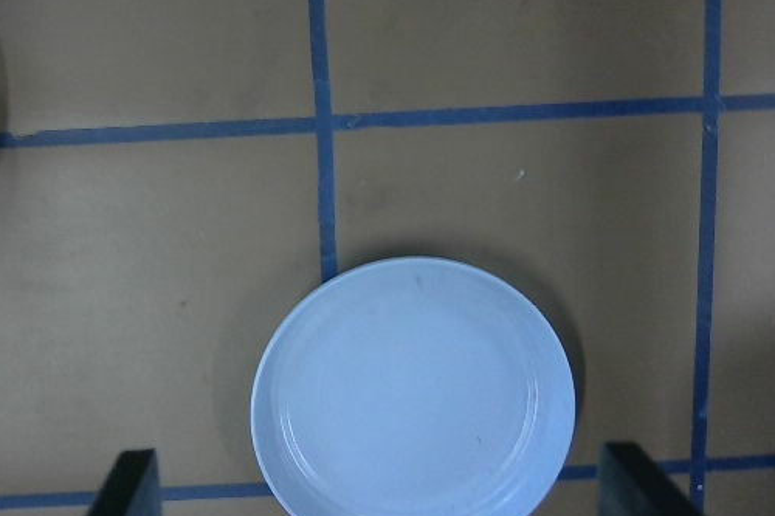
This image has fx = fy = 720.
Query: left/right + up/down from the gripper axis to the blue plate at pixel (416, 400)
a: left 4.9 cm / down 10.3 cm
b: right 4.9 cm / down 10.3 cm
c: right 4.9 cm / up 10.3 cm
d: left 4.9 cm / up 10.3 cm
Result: b
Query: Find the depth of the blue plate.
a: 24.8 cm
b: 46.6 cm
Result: b
